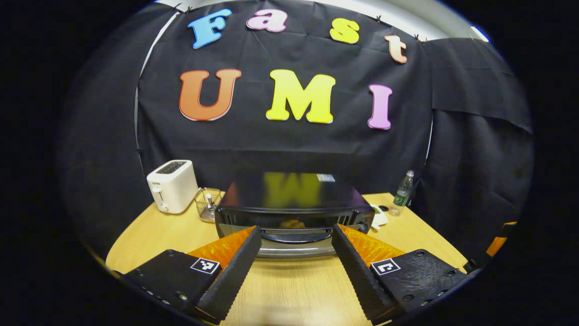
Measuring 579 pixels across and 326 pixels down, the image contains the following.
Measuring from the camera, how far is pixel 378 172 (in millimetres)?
830

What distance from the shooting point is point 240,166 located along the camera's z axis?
2.453ft

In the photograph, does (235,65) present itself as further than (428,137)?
No

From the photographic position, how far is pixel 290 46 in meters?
0.600

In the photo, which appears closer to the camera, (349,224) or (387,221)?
(349,224)

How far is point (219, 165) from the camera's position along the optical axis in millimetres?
723

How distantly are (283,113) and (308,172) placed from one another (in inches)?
13.74

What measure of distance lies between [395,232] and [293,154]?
1.925 ft

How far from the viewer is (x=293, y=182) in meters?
0.416

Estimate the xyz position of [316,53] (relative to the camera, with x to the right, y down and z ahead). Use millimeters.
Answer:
(125, -625, 629)

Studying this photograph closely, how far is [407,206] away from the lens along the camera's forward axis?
36.14 inches

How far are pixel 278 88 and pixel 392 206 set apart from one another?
2.539ft

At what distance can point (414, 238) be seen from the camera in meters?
0.371

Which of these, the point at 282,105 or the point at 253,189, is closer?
the point at 253,189

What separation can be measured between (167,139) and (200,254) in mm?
771

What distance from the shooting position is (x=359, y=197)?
0.344 meters

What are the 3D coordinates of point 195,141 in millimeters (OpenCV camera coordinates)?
(-447, -109, 660)

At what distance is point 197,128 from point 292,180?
1.782ft

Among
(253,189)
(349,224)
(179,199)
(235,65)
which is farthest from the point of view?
(235,65)

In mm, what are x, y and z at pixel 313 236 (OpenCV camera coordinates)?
(42, 155, 270)

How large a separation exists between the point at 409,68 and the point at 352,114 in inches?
21.83

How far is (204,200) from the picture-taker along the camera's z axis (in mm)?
453

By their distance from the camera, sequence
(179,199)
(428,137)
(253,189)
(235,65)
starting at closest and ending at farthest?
(253,189) < (179,199) < (235,65) < (428,137)
